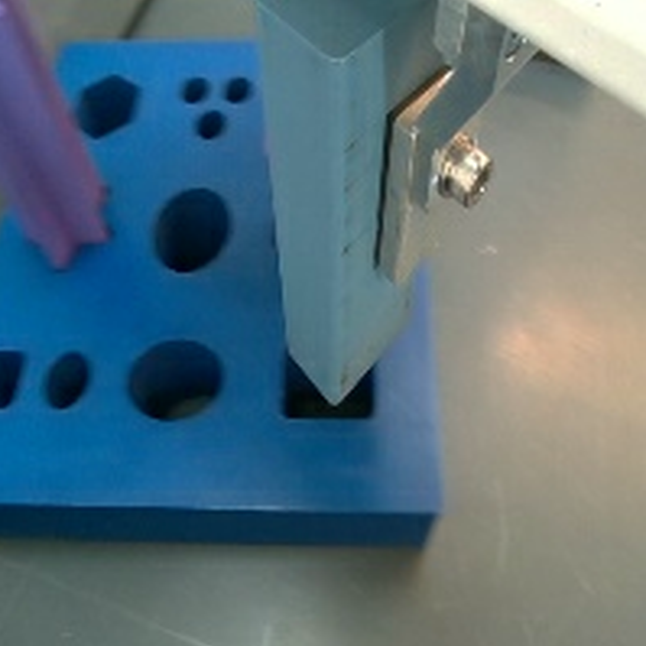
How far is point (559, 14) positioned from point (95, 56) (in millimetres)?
335

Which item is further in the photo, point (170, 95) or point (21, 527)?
point (170, 95)

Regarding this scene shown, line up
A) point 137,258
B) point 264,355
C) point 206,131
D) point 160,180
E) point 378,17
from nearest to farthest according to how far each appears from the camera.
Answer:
point 378,17 < point 264,355 < point 137,258 < point 160,180 < point 206,131

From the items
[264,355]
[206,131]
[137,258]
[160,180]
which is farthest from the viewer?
[206,131]

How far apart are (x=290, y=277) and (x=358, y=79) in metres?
0.07

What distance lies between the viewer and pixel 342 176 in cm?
12.3

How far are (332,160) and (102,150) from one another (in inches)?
8.82

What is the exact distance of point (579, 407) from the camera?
27.9 cm

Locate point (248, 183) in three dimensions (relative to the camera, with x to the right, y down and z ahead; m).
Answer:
(-0.041, -0.058, 0.283)

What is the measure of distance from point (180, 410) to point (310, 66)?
205 millimetres

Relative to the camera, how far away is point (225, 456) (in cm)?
22.3

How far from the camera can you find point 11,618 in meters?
0.25

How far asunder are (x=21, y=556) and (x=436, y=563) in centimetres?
20.8

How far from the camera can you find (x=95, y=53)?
12.99 inches

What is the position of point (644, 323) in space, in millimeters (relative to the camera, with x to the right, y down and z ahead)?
(192, 0, 298)

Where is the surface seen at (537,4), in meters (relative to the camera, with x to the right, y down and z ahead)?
(0.028, -0.032, 0.066)

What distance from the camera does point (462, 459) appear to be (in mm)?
270

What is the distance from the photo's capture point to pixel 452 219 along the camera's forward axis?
332mm

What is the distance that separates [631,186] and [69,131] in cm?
34.6

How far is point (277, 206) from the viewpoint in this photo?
152 millimetres

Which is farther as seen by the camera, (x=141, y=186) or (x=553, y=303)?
(x=553, y=303)

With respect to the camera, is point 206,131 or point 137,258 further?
point 206,131

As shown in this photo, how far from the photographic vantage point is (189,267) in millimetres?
317
